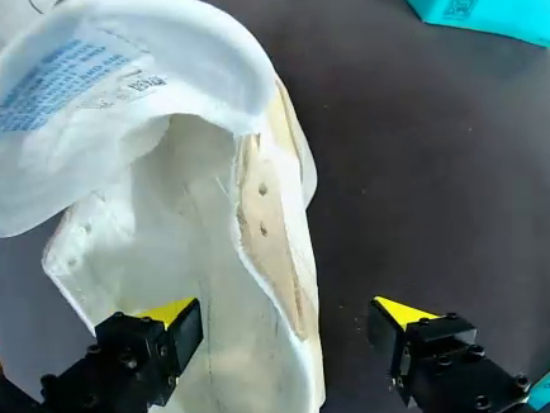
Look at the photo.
The surface at (408, 160) sits 18.1 centimeters from the camera.
Taking the surface at (382, 189) as the reference, the surface at (307, 17) is farther away by 4.1 centimeters.
The depth of the surface at (505, 243) is 15.9 centimeters.
Looking through the camera, the surface at (160, 390) is about 6.8 centimeters away.
As far as I can tell, the surface at (347, 109) is 19.3 centimeters from the camera.
